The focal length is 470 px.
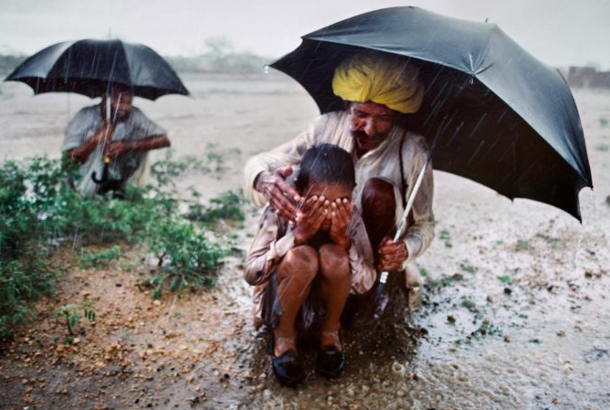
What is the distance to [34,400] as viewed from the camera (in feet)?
7.71

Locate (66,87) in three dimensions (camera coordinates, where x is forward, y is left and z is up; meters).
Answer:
(4.48, 2.24, 1.11)

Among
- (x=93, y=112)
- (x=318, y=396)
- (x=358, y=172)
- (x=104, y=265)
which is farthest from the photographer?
(x=93, y=112)

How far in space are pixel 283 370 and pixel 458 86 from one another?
190 cm

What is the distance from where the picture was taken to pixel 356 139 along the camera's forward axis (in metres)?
2.90

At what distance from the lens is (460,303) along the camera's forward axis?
3.52 meters

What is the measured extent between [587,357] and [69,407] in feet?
9.53

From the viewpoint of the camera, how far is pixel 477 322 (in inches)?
129

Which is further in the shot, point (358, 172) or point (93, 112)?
point (93, 112)

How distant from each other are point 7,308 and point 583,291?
4020 mm

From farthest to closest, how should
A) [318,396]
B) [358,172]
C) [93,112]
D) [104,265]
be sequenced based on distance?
[93,112]
[104,265]
[358,172]
[318,396]

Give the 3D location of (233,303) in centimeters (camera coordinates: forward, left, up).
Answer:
(340, 51, -71)

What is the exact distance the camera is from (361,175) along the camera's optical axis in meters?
2.92

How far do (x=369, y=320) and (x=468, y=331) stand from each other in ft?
2.21

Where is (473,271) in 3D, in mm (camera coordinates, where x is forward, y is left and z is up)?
(4020, -1464, -578)

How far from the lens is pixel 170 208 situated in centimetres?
476

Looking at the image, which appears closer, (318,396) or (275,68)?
(318,396)

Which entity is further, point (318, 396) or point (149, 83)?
point (149, 83)

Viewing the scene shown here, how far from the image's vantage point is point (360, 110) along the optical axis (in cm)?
275

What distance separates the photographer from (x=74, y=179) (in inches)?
176

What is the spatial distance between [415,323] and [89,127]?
3.45 meters

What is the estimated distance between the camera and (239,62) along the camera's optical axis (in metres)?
17.5

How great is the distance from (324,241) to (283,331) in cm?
55
